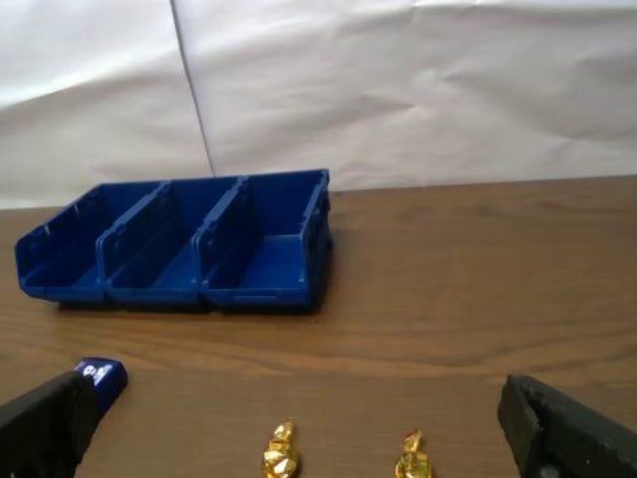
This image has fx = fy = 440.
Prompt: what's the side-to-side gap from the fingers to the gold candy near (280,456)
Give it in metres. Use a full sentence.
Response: The side-to-side move that centers the gripper on the gold candy near (280,456) is 0.016 m to the left.

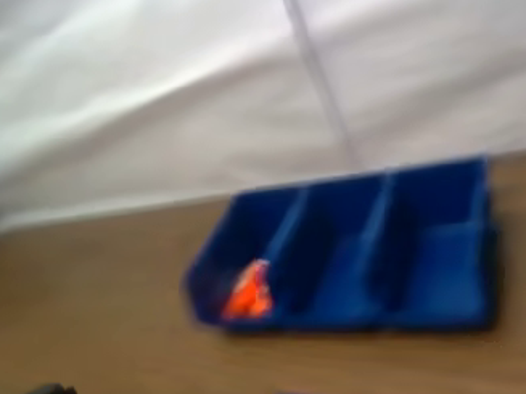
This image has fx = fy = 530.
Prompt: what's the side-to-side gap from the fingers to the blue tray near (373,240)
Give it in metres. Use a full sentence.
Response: The side-to-side move that centers the gripper on the blue tray near (373,240) is 0.033 m to the right.

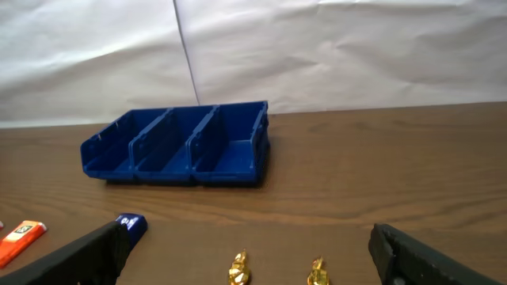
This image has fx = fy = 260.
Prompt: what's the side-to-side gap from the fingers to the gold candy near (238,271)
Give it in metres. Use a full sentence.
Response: The side-to-side move that centers the gripper on the gold candy near (238,271) is 0.016 m to the left.

